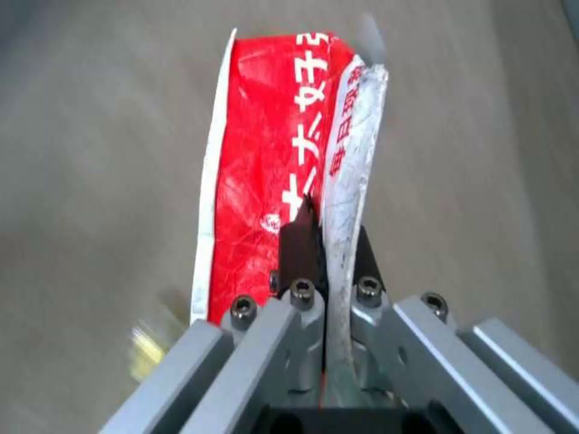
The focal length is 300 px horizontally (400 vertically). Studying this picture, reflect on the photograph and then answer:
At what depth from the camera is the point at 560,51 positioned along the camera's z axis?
1.598 feet

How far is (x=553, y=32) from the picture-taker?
1.643ft

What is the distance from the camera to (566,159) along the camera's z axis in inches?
16.37

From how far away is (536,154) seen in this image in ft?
1.387

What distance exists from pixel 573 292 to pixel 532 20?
37.6 cm

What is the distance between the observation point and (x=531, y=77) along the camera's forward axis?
47.1cm

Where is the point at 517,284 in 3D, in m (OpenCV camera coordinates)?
(0.281, 0.061, 0.359)

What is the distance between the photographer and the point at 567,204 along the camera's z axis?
392mm

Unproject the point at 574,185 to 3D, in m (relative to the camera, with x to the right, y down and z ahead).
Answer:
(0.390, -0.033, 0.400)

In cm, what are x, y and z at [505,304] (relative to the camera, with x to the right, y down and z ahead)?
(26.1, 7.9, 35.2)

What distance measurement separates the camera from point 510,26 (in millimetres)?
511

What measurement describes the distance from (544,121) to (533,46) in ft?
0.404

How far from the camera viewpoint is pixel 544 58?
19.06 inches

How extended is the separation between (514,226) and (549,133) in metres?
0.145

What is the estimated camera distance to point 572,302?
346mm

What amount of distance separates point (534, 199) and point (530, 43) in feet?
0.786
